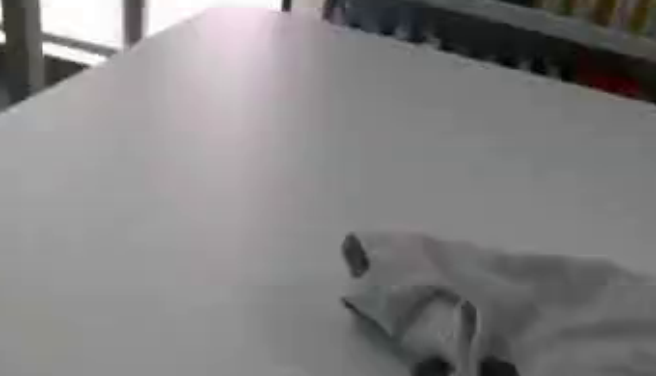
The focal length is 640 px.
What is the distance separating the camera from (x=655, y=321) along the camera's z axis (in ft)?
0.828

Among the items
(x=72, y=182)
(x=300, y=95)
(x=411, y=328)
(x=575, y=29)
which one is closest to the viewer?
(x=411, y=328)

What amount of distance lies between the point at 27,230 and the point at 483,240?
199mm

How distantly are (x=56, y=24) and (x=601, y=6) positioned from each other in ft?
5.733

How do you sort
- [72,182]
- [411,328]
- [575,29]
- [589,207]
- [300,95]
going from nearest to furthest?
[411,328], [72,182], [589,207], [300,95], [575,29]

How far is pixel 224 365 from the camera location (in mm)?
217

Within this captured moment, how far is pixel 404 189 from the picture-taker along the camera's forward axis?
348 mm

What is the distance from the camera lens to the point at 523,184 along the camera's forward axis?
37.7cm

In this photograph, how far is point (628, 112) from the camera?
53.6 cm

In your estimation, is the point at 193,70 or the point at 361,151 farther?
the point at 193,70

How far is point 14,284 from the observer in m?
0.240

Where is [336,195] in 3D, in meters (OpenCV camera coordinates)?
(0.006, 0.004, 0.331)

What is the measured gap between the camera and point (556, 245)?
31.6 cm

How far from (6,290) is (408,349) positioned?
14.1 cm

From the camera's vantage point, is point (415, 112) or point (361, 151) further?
point (415, 112)

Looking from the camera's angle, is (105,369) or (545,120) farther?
(545,120)

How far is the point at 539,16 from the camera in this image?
1249 mm

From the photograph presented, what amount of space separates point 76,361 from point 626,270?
9.00 inches

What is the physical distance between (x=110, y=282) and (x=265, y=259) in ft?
0.195

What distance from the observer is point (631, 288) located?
0.894 ft

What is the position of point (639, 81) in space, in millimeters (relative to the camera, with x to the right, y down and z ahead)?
(729, -251, 1411)

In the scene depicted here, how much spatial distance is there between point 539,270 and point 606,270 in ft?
0.113

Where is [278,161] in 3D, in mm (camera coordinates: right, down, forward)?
(-25, -14, 357)
